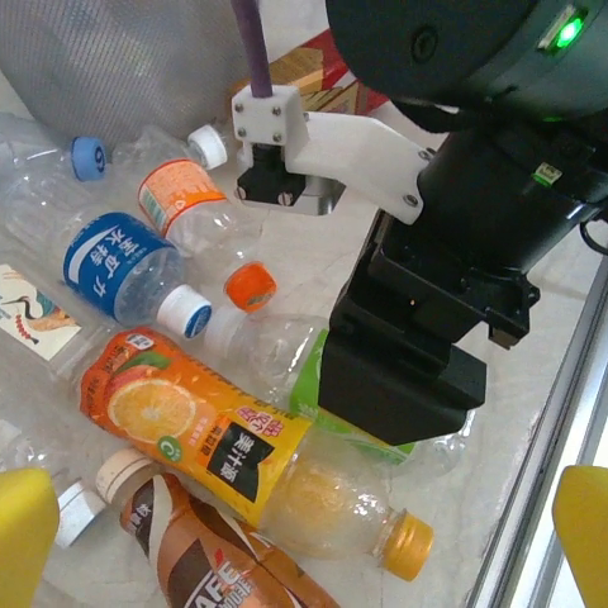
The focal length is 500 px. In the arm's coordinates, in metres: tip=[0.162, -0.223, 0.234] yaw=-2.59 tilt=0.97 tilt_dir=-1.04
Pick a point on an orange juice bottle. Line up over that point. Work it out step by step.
Orange juice bottle: pixel (195, 431)
Spot straight below the gripper: (297, 551)
Error right in the picture ≈ -0.053 m
Error up in the picture ≈ 0.056 m
Picture right, in the arm's axes = (cos(yaw), sin(yaw)) = (cos(-2.59), sin(-2.59)) = (-0.852, -0.524)
Picture up, in the arm's axes = (-sin(yaw), cos(yaw)) = (0.524, -0.852)
Move = error right × picture right + error up × picture up = -0.053 × (-0.852, -0.524) + 0.056 × (0.524, -0.852) = (0.074, -0.020) m
New position = tip + move = (0.162, -0.223) + (0.074, -0.020) = (0.236, -0.243) m
Distance to move = √(0.074² + (-0.020)²) = 0.077 m
Lined up before moving (within 0.02 m)? 0.077 ≥ 0.02, so no
